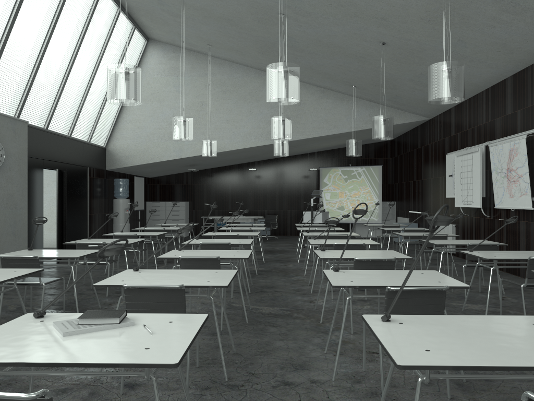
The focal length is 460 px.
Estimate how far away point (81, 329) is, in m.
2.049
